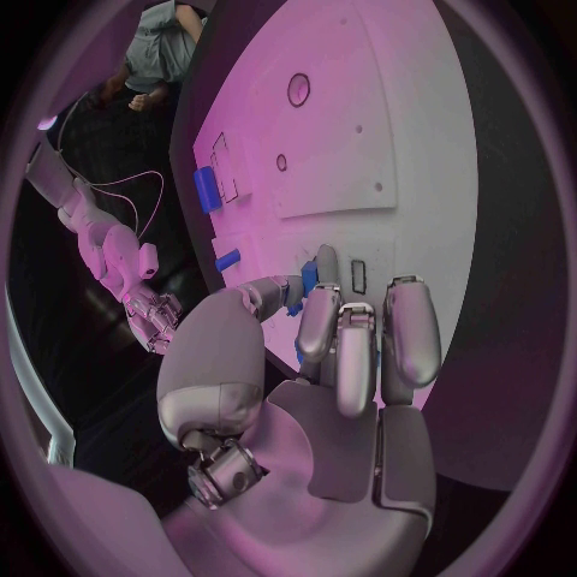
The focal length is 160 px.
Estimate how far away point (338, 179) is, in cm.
10.1
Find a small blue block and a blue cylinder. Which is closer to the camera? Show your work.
Small blue block: pixel (207, 186), depth ≈ 21.4 cm
Blue cylinder: pixel (233, 257), depth ≈ 23.6 cm
Comparison: 21.4 < 23.6
Closer to the camera: small blue block
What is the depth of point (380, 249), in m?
0.10
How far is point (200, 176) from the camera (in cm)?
20.4
